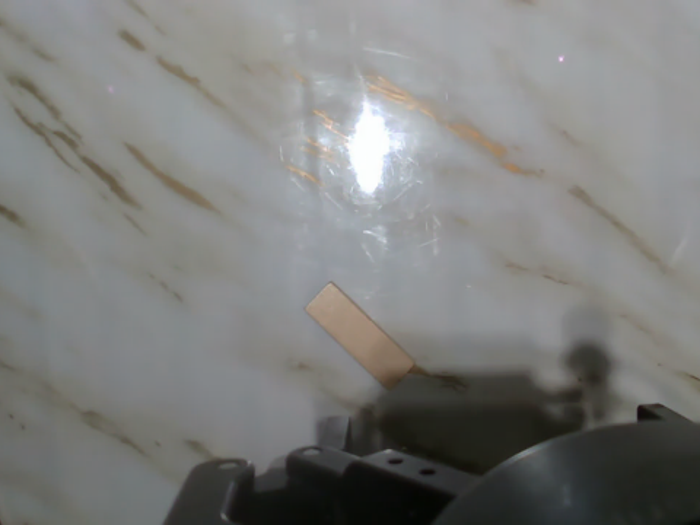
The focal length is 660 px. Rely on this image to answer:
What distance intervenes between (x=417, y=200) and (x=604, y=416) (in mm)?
185

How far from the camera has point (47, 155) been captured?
1.424 ft

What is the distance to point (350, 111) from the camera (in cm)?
42.5

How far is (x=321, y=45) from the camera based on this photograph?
0.425m

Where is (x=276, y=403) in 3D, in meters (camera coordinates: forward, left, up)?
(0.430, 0.048, -0.091)

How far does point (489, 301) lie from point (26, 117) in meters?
0.320

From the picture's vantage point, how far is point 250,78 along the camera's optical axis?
427mm

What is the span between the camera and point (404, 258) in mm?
425

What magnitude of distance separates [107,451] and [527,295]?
291 mm

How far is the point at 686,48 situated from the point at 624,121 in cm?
6.0

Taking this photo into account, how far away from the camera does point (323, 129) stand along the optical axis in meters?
0.426

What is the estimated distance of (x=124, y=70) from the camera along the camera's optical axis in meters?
0.430

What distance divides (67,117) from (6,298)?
0.123 m

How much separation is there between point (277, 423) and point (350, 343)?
7.0 centimetres

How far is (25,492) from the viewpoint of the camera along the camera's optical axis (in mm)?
439

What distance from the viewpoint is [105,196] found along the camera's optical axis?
0.433 metres

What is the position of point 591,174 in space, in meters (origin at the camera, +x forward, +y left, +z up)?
(0.419, -0.155, 0.057)

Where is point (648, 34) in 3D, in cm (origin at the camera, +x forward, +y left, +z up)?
(41.6, -19.0, 14.5)
